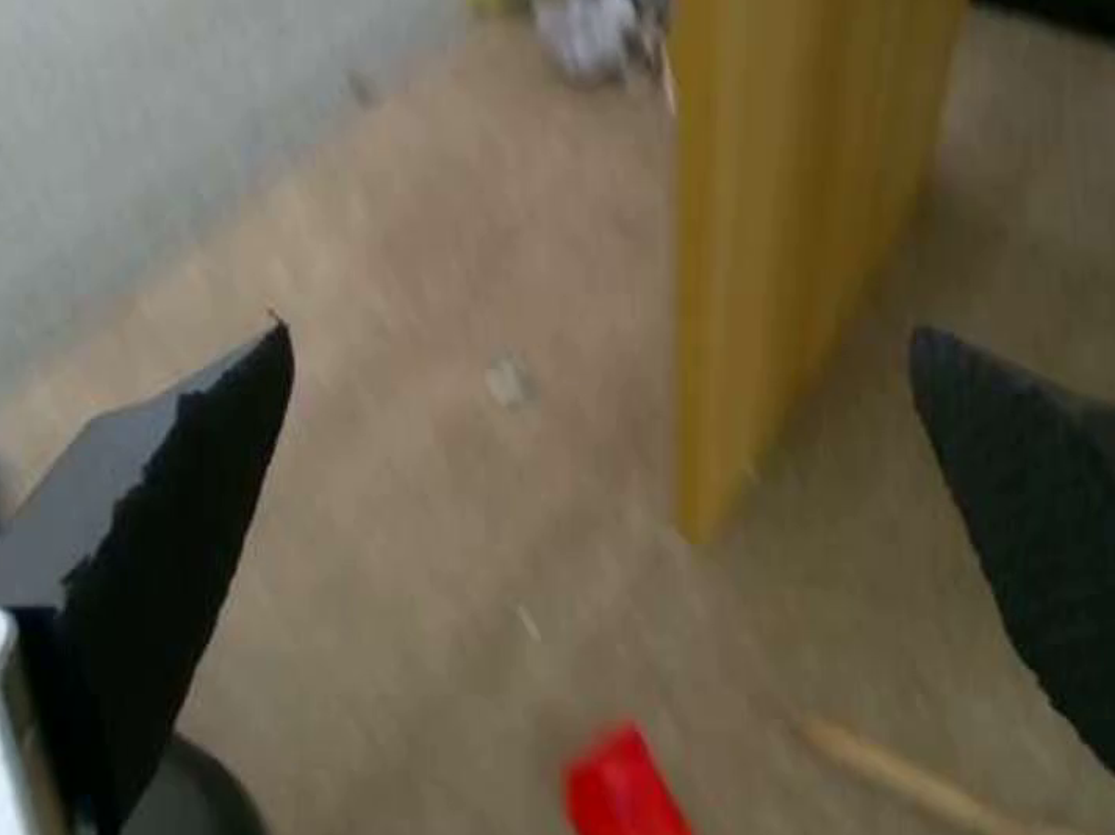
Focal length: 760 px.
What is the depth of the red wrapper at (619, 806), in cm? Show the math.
True span ≈ 5.7 cm
Endpoints: (573, 831), (666, 782)
Span in pixels = √((666 − 573)² + (831 − 782)²) = 105 px
Depth = focal length × true span / span in pixels = 760 × 5.7 / 105 = 41.3 cm
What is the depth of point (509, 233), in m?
0.77
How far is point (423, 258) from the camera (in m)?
0.76
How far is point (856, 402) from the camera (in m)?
0.59
